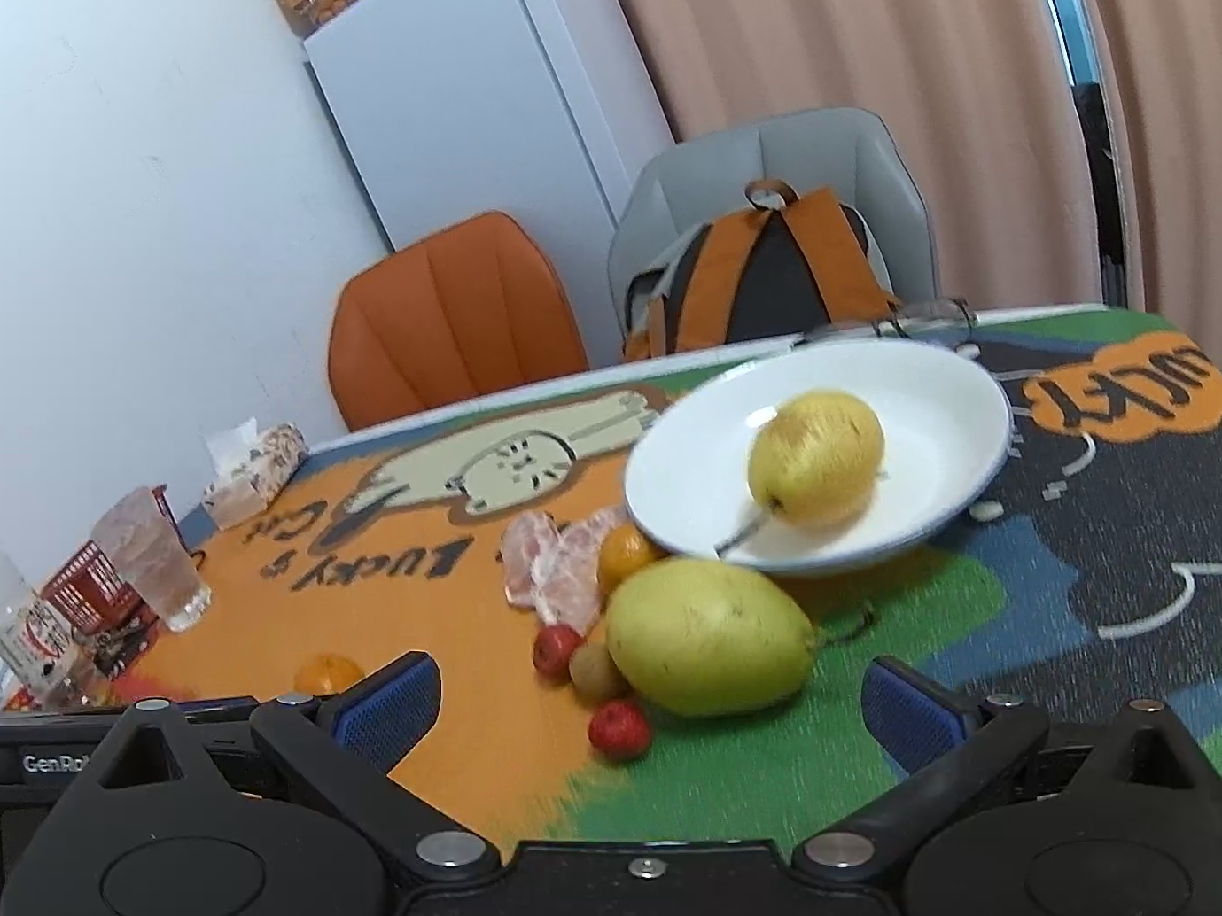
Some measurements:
Operator: What's the grasp width for the large green-yellow fruit @ column 710, row 638? Round it.
Robot: 8 cm wide.
Operator: How far is the large green-yellow fruit @ column 710, row 638 from where the picture was taken? Round it.
Robot: Around 23 cm.
